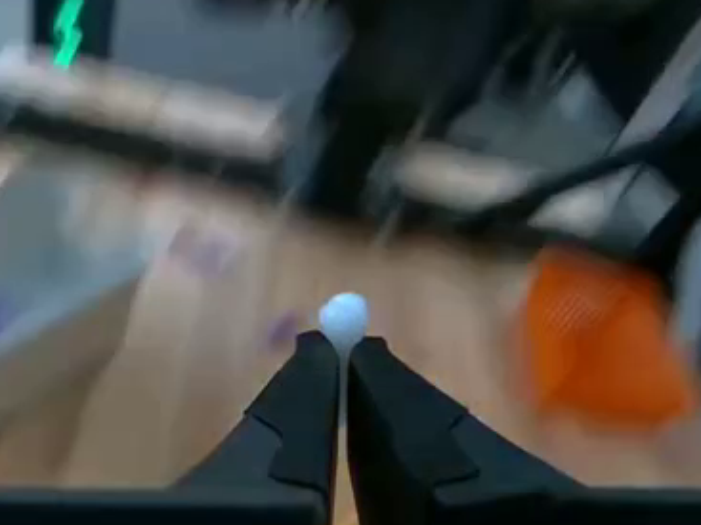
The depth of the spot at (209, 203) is 60.0cm.
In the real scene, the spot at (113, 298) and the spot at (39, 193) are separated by 12.1cm, point to point.
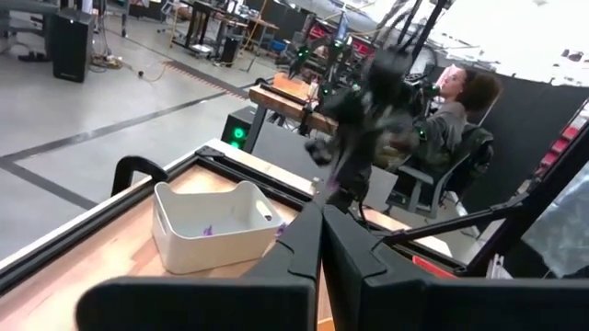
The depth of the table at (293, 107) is 170.8cm.
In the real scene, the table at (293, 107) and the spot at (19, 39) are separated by 333.4cm, point to point.
